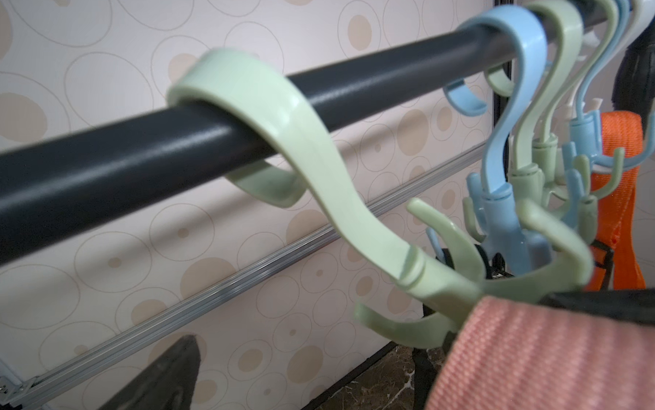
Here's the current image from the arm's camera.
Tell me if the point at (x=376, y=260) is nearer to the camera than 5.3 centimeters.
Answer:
no
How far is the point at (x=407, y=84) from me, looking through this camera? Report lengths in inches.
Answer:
~3.5 inches
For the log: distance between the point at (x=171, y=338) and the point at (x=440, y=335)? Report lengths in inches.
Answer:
~21.5 inches
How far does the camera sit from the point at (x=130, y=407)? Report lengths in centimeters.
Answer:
~6.0 centimeters
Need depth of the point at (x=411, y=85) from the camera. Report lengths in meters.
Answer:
~0.090 meters
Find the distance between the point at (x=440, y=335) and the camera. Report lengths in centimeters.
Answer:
~10.3 centimeters
